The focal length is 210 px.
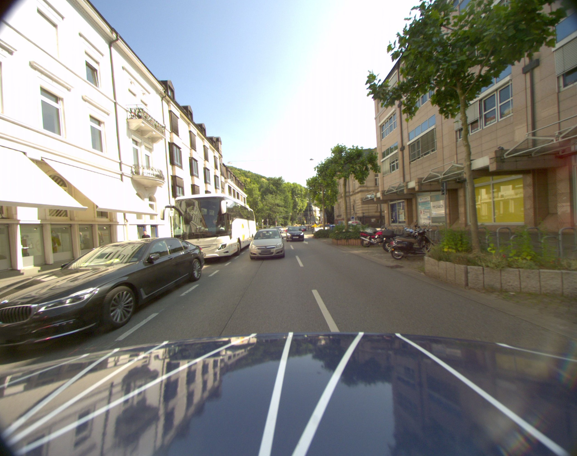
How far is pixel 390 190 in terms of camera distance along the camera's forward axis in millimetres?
19987

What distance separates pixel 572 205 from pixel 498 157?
400 cm

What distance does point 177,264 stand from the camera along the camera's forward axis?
18.3 feet

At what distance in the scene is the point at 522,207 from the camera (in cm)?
1174

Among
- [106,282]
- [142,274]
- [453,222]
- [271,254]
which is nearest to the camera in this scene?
[106,282]

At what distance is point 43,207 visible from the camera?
7.40 metres

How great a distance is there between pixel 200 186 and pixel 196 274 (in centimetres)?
2269

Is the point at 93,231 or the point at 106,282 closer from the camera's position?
the point at 106,282

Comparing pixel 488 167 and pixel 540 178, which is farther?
pixel 540 178

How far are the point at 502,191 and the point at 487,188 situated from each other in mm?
1048

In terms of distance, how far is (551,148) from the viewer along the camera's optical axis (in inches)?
370

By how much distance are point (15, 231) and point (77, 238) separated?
248 centimetres

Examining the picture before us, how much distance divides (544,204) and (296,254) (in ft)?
43.0

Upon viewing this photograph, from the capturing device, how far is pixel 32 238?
31.3 feet

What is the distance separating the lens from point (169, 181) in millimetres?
17529

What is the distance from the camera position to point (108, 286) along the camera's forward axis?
360cm

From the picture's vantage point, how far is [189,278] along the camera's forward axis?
6.25 meters

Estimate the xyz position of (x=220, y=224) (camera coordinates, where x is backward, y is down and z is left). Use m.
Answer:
(-10.69, -0.17, 3.48)

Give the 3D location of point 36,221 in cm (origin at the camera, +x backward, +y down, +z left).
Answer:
(-920, -28, 1090)

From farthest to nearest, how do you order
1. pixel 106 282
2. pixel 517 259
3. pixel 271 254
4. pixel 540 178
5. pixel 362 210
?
pixel 362 210 → pixel 540 178 → pixel 271 254 → pixel 517 259 → pixel 106 282

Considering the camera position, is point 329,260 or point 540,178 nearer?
point 329,260

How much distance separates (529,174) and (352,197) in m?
31.7

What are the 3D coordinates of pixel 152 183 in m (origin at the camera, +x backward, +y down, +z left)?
(-16.10, -3.37, 10.36)
